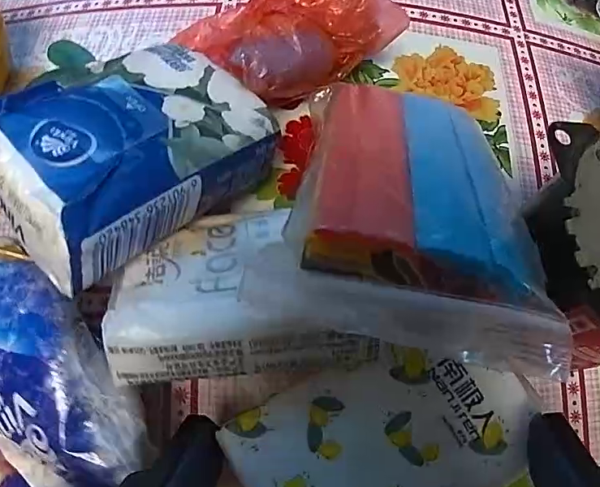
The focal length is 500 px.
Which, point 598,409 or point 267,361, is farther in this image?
point 598,409

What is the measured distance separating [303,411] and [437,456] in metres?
0.034

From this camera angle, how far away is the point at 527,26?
0.649 ft

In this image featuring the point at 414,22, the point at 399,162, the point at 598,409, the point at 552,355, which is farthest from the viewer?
the point at 414,22

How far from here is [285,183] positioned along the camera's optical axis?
160 millimetres

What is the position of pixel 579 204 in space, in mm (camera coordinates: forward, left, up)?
(104, -65, 10)

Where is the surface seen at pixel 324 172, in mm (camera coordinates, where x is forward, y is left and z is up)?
(114, -5, 16)

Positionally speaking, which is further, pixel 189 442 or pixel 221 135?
pixel 221 135

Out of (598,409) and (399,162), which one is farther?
(598,409)

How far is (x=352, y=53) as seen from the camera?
0.516 ft

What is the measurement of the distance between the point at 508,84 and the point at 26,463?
20.9cm

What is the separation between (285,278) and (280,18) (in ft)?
0.294

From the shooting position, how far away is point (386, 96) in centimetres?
14.8

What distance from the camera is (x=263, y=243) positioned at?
0.117 metres

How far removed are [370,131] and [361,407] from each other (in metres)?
0.071

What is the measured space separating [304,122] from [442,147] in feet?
0.181

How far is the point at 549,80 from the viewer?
187mm

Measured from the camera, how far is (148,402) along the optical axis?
13.3 cm

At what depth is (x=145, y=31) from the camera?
0.181m

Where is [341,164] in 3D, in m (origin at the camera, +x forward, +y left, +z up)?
(0.117, -0.009, 0.019)

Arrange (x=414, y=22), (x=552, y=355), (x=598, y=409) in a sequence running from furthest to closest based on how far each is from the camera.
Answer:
(x=414, y=22), (x=598, y=409), (x=552, y=355)

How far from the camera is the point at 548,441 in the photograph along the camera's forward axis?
3.64 inches

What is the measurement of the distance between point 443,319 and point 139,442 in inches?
2.87
